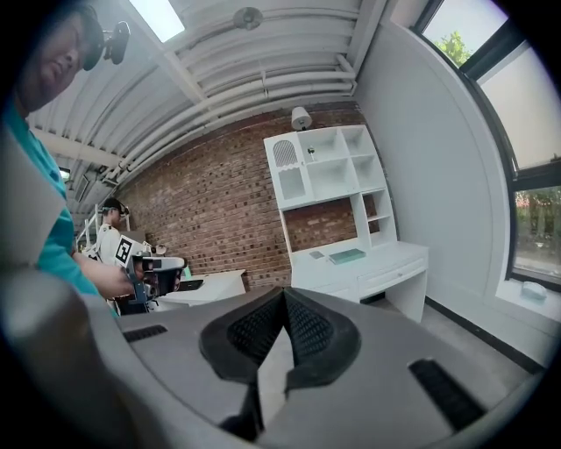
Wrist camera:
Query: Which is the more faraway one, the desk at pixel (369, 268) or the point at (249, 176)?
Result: the point at (249, 176)
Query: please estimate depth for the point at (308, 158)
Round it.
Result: 1.3 meters
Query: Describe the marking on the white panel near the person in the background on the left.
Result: A black-and-white square marker pattern.
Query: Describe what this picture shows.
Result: A fisheye view from a gripper shows a room with a white desk and shelving unit against a brick wall, windows on the right, and people on the left.
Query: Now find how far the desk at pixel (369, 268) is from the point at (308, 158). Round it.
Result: 1.1 meters
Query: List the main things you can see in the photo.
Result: A gripper, a white desk with shelves, a brick wall, windows, ceiling pipes, a ceiling light and two people are in view.
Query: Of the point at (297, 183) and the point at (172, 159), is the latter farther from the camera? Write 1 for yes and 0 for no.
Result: 1
